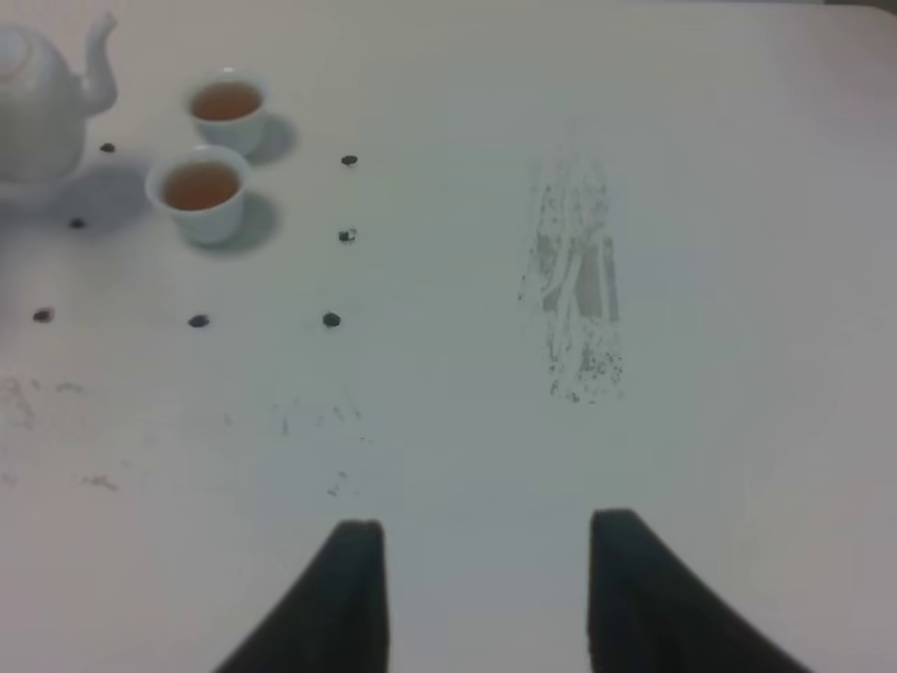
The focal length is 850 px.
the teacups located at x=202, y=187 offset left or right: 14 centimeters to the left
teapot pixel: x=35, y=103
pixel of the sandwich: not in the image
